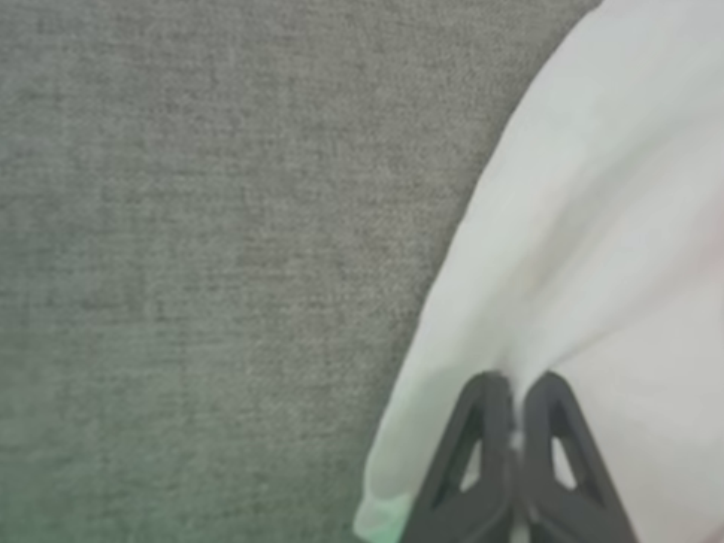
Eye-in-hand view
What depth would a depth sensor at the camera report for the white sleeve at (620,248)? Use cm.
Approx. 12.4 centimeters.
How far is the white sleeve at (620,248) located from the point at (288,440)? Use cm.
Approx. 6.4 centimeters.
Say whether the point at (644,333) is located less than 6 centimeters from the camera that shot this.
No.
